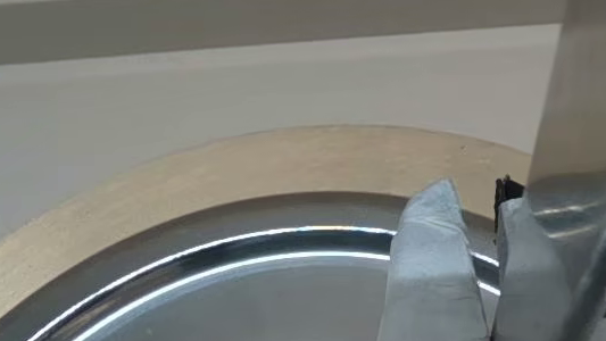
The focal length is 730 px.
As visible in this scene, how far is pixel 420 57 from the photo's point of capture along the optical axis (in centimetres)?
24.5

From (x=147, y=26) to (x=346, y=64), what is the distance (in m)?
0.066

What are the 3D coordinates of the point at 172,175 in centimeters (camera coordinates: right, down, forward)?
(-3.8, 0.2, 23.2)

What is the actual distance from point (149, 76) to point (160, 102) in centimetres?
1.2

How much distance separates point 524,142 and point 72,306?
0.141m

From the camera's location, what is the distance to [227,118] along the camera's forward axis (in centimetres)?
24.7

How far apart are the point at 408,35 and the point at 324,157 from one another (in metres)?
0.056

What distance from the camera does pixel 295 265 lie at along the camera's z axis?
0.690 ft

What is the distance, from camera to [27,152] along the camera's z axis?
257 millimetres

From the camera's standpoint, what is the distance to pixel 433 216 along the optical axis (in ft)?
0.365

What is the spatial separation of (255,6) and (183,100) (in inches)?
1.53

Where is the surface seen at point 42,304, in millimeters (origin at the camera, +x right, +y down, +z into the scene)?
(-71, 38, 215)

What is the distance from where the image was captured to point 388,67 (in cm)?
24.6

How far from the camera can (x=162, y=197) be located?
228 mm

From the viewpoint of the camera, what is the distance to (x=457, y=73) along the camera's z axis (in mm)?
240

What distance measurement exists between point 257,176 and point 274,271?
0.101ft

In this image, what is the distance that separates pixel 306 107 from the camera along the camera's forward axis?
9.60 inches

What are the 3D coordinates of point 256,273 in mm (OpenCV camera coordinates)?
(-13, 29, 211)
